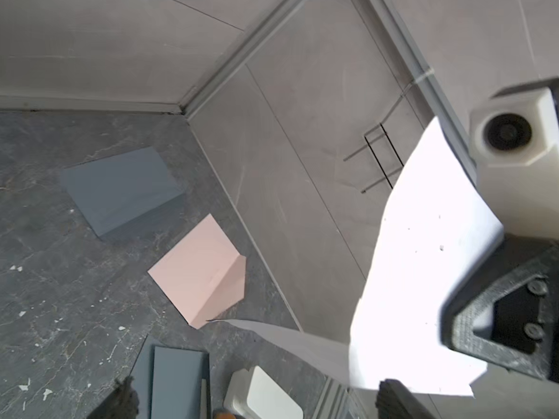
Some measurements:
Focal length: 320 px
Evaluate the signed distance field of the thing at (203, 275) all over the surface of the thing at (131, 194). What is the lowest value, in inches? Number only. 1.6
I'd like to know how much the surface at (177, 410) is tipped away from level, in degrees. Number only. 2
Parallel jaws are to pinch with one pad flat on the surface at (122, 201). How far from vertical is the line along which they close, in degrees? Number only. 2
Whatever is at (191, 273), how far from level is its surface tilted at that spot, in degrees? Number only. 3
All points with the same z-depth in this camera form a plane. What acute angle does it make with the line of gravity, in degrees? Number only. 27
